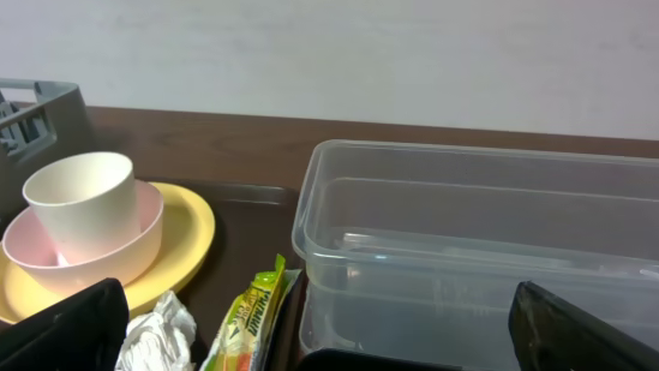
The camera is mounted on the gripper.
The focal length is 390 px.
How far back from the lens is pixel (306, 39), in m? About 0.554 meters
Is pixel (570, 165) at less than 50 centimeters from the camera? Yes
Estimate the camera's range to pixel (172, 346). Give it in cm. About 24.7 centimeters
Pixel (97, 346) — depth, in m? About 0.083 meters
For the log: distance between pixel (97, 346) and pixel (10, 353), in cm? About 2.5 centimeters
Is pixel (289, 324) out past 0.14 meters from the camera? Yes
